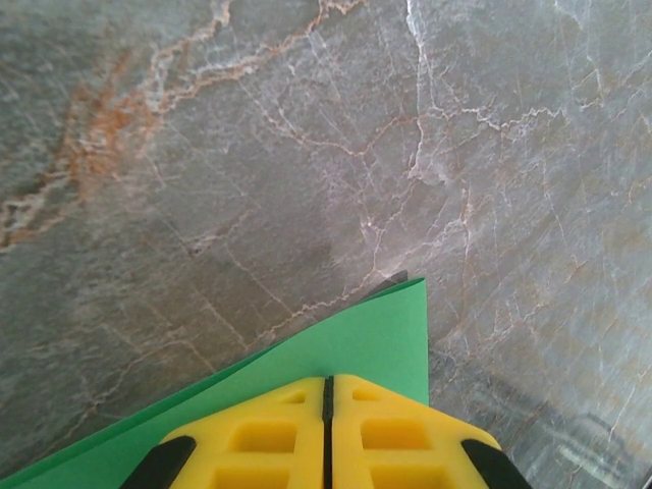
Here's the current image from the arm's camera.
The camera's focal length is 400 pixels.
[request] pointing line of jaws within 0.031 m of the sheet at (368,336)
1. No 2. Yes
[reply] 2.
